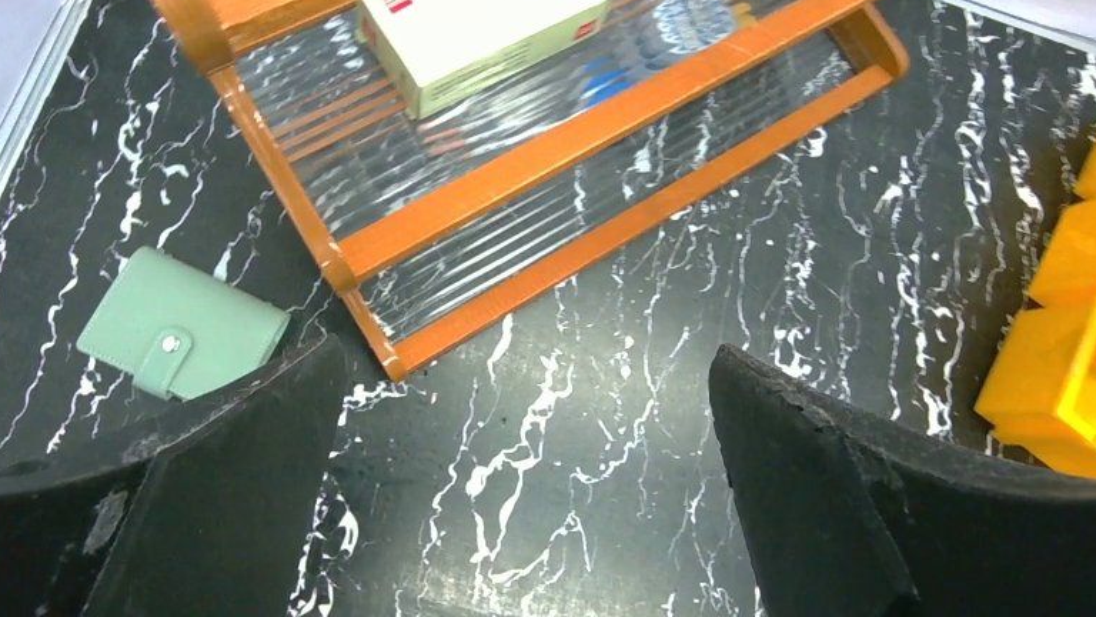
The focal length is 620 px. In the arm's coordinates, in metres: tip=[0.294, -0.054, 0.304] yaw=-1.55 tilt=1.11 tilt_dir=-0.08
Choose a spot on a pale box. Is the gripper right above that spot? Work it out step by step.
Pale box: at (487, 12)
Where the gripper would land: (449, 395)
Error right in the picture ≈ 0.000 m
Error up in the picture ≈ 0.163 m
Picture right, in the arm's axes = (cos(yaw), sin(yaw)) = (cos(-1.55), sin(-1.55)) = (0.021, -1.000)
Picture up, in the arm's axes = (-sin(yaw), cos(yaw)) = (1.000, 0.021)
Move = error right × picture right + error up × picture up = 0.000 × (0.021, -1.000) + 0.163 × (1.000, 0.021) = (0.163, 0.003) m
Target = tip + move = (0.294, -0.054) + (0.163, 0.003) = (0.457, -0.051) m
Distance to move = √(0.163² + 0.003²) = 0.163 m
Lined up (within 0.02 m)? 0.163 ≥ 0.02, so no
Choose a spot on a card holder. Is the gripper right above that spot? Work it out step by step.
Card holder: at (183, 324)
Where the gripper would land: (449, 395)
Error right in the picture ≈ -0.170 m
Error up in the picture ≈ 0.042 m
Picture right, in the arm's axes = (cos(yaw), sin(yaw)) = (cos(-1.55), sin(-1.55)) = (0.021, -1.000)
Picture up, in the arm's axes = (-sin(yaw), cos(yaw)) = (1.000, 0.021)
Move = error right × picture right + error up × picture up = -0.170 × (0.021, -1.000) + 0.042 × (1.000, 0.021) = (0.038, 0.171) m
Target = tip + move = (0.294, -0.054) + (0.038, 0.171) = (0.332, 0.117) m
Distance to move = √(0.038² + 0.171²) = 0.175 m
Lined up (within 0.02 m)? 0.175 ≥ 0.02, so no
